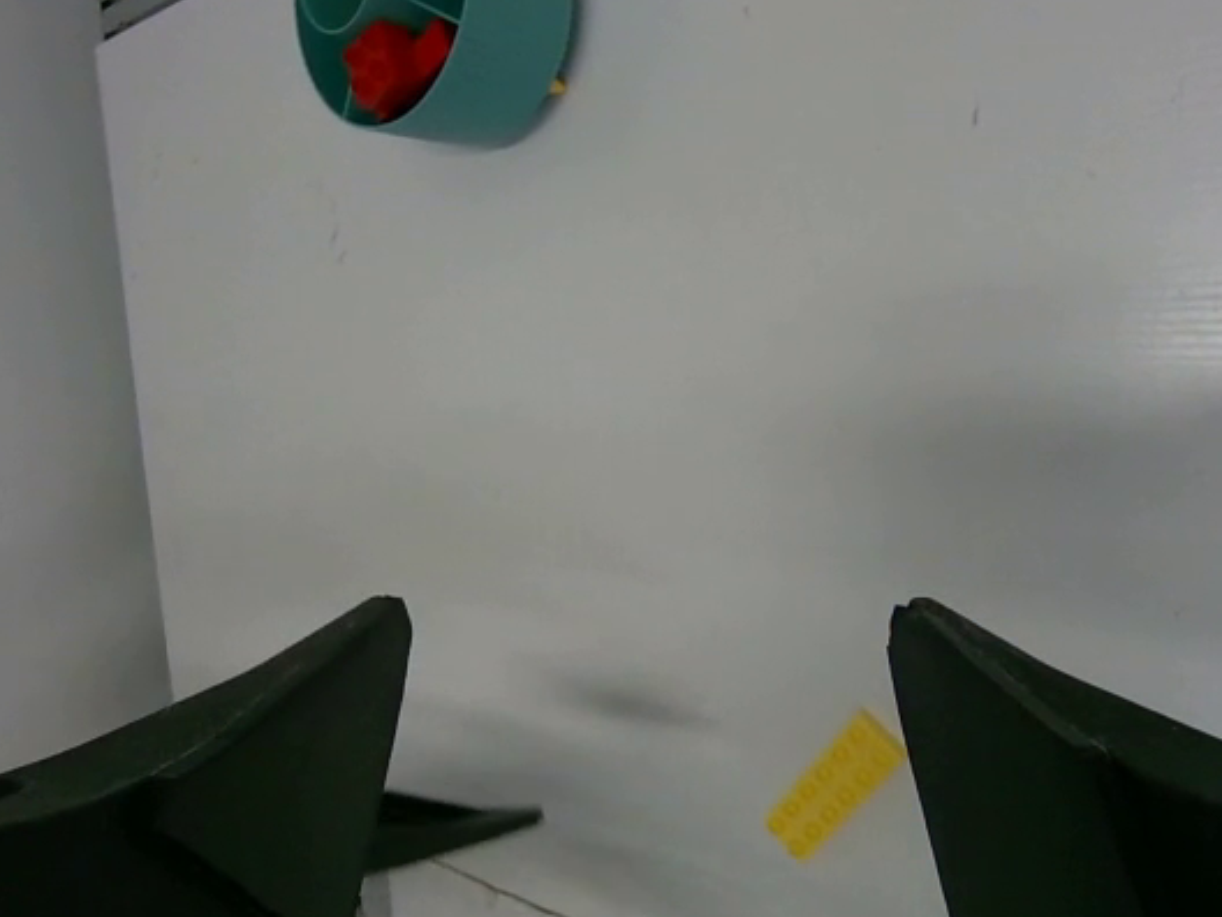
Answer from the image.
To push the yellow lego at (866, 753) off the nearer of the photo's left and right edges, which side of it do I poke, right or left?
left

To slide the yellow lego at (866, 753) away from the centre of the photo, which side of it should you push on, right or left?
left

